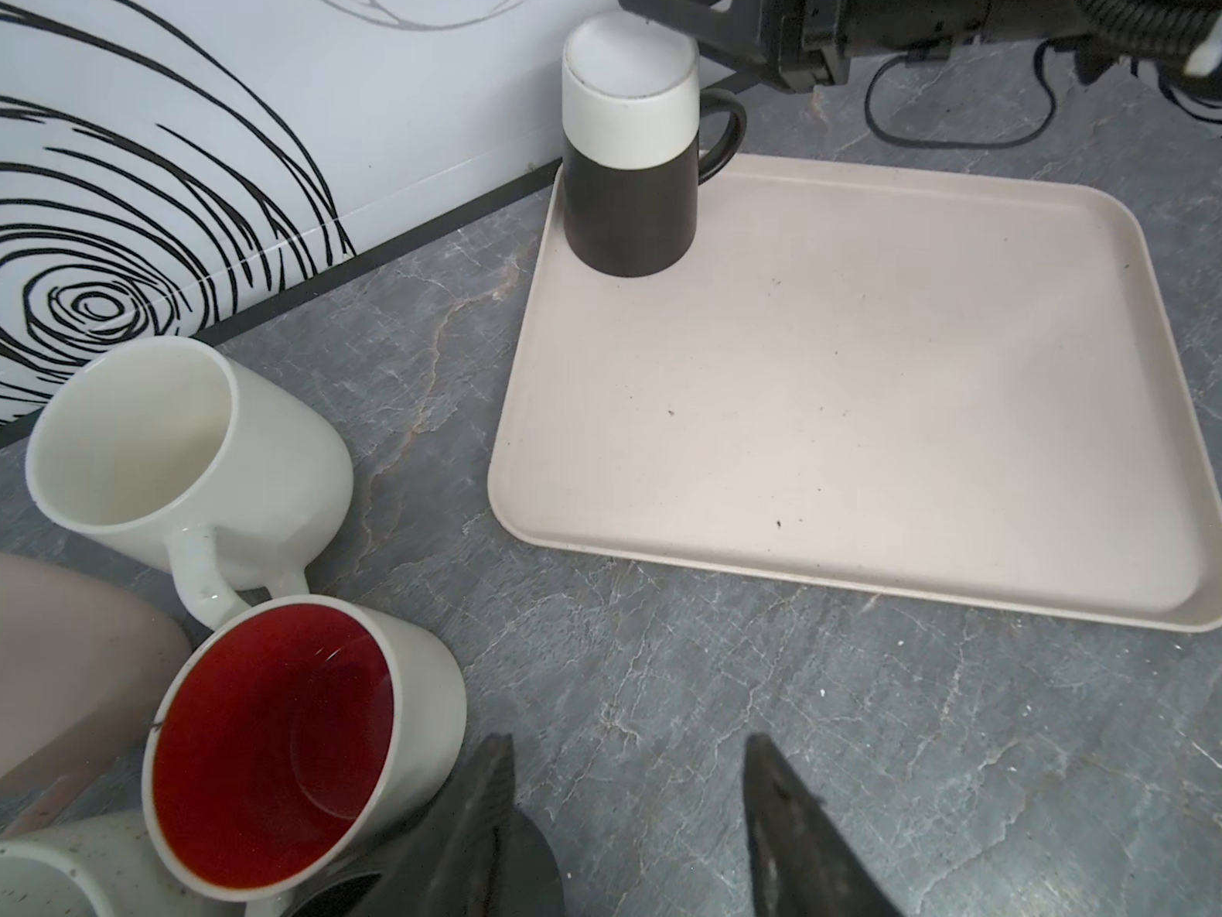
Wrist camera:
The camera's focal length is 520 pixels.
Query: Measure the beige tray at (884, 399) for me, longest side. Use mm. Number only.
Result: 384
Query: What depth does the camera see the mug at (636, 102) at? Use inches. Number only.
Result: 9.7
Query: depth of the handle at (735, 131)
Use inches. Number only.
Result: 12.9
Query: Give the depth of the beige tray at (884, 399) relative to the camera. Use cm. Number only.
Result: 30.3
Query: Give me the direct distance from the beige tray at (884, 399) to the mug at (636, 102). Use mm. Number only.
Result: 200
